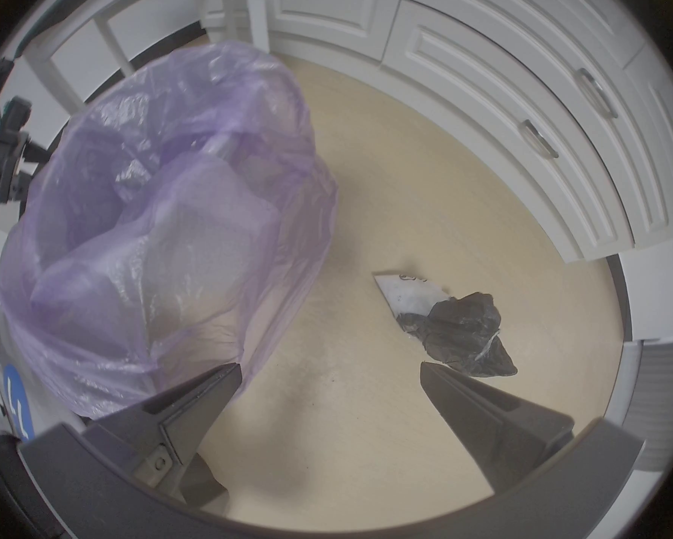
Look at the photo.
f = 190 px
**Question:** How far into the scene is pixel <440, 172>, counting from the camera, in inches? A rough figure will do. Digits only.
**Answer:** 15

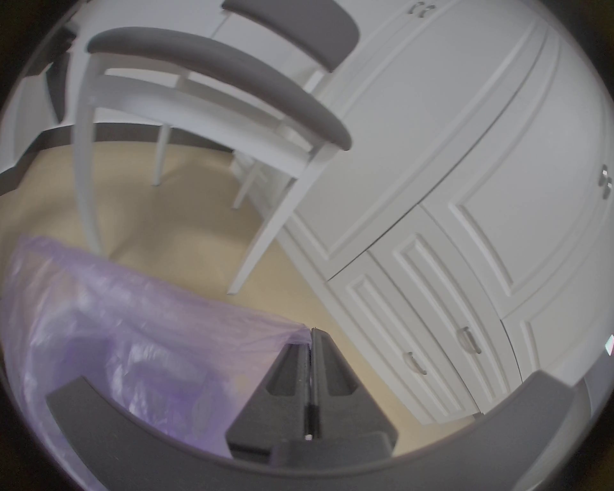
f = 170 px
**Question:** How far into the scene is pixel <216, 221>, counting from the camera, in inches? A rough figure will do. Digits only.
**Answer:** 21

